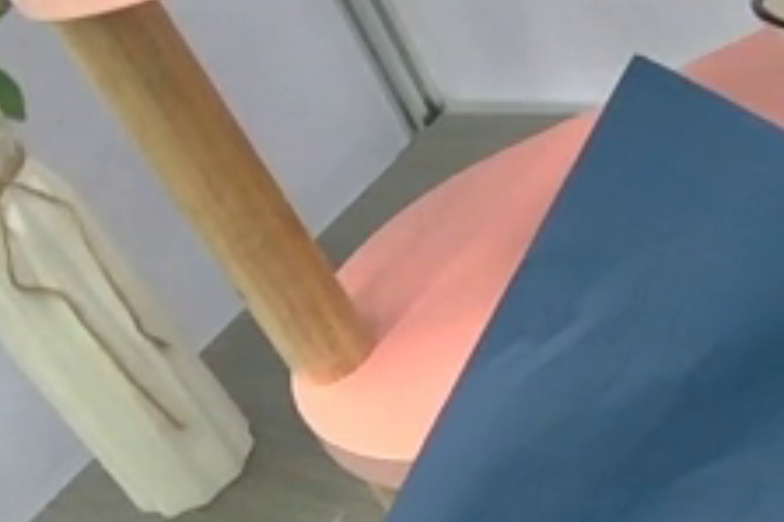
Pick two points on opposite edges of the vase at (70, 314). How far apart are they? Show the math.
Physical span: about 7.5 cm
Edges: (15, 357), (129, 268)
Span in the image = sqrt((129 - 15)^2 + (357 - 268)^2) = 145 px
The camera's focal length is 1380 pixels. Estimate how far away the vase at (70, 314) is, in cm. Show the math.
Depth = focal length * physical span / span in the image = 1380 * 7.5 / 145 = 71.4 cm
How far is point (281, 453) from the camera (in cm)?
80.2
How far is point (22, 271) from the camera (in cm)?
68.9
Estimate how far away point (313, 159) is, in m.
1.065
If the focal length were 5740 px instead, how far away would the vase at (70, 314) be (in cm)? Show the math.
Depth = focal length * physical span / span in the image = 5740 * 7.5 / 145 = 296.9 cm
